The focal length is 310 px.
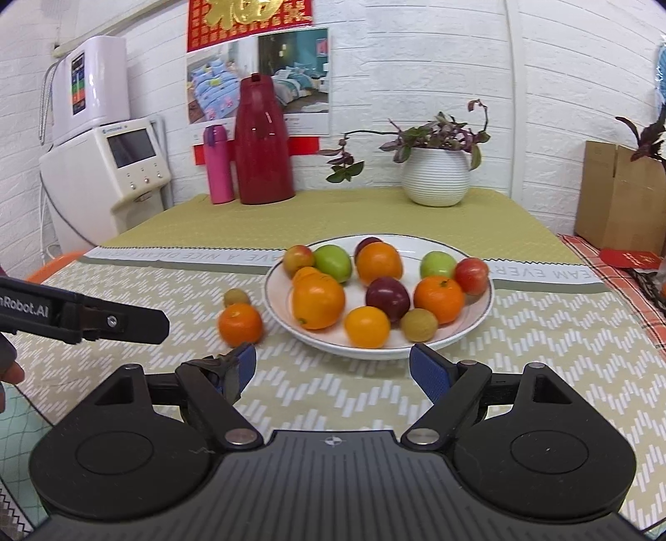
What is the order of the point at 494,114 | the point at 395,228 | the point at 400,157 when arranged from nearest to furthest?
the point at 395,228
the point at 400,157
the point at 494,114

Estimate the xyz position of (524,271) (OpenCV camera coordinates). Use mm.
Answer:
(226, 0, 322)

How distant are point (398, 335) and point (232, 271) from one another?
226mm

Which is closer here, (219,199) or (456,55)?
(456,55)

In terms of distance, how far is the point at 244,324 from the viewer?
0.761ft

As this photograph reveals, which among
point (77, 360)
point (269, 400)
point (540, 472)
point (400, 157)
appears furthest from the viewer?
point (400, 157)

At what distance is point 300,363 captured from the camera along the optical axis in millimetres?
224

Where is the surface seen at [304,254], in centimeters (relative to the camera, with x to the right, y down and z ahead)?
(-2.8, -1.6, 28.9)

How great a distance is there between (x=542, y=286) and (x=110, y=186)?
2.926ft

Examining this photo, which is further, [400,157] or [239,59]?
[239,59]

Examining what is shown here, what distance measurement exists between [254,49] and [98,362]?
2.453 ft

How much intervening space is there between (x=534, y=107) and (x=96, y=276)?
95.7 cm

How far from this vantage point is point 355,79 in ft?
2.047

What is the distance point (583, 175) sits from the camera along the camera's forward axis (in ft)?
1.893

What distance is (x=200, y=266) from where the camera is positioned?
15.23 inches

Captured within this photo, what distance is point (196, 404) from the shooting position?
0.066m

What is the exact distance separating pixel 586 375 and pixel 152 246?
2.004 feet

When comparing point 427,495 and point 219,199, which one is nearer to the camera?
point 427,495

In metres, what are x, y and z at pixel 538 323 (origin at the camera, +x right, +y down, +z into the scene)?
(0.185, 0.048, 0.237)

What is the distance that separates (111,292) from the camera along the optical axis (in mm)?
337

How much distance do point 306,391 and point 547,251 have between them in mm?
378

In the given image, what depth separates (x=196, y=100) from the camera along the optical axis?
0.687 meters

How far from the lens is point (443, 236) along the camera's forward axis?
431mm
